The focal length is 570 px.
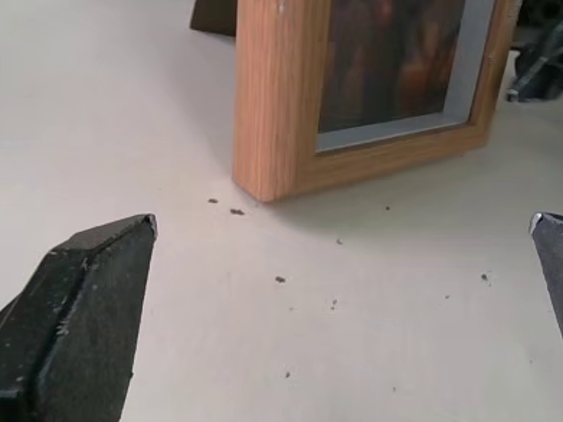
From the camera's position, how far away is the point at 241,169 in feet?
0.662

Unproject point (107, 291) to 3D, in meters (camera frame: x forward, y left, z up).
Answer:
(0.082, 0.025, -0.011)

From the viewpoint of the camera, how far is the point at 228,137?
0.223 m

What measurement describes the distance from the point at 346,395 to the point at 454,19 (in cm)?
15.0

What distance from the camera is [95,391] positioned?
77 millimetres

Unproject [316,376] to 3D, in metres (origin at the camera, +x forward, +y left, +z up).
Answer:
(0.169, -0.010, -0.049)

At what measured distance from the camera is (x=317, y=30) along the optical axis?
0.175 metres

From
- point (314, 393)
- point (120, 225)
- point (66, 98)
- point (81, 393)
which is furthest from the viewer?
point (66, 98)

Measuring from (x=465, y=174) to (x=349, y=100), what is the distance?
0.076 meters

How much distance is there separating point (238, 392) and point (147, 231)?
2.93 inches

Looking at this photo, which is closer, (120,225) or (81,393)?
(81,393)

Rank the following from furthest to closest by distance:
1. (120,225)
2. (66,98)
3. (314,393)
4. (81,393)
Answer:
(66,98) > (314,393) > (120,225) > (81,393)

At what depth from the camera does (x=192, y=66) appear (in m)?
0.245

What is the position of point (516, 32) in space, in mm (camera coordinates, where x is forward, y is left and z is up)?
(259, -109, 83)

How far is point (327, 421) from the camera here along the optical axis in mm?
160

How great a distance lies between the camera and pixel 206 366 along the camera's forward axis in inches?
6.33

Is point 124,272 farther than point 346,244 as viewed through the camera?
No

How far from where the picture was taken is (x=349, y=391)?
169 millimetres

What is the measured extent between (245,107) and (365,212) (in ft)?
0.211

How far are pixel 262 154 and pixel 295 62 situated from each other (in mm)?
33

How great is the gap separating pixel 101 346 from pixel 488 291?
16.8 cm

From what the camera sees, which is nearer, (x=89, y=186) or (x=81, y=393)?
(x=81, y=393)

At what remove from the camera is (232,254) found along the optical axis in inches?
7.45
